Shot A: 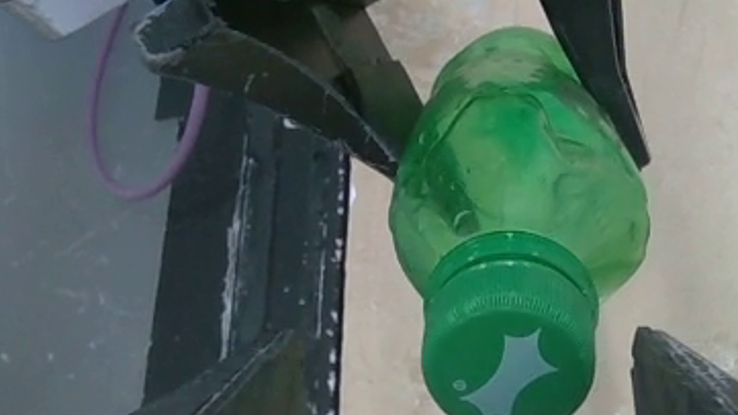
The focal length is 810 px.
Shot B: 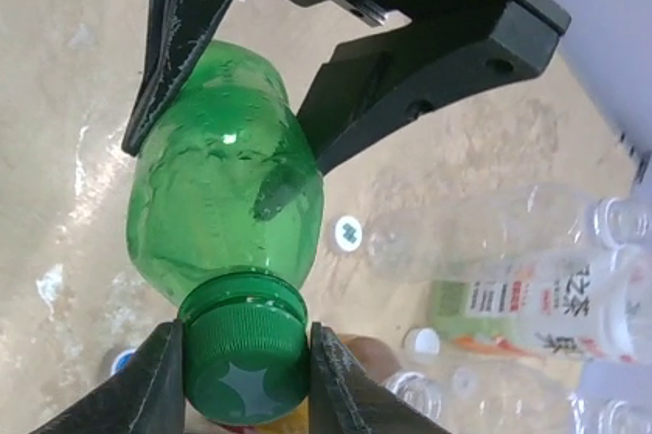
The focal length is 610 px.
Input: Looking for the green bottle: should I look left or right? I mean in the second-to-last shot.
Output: right
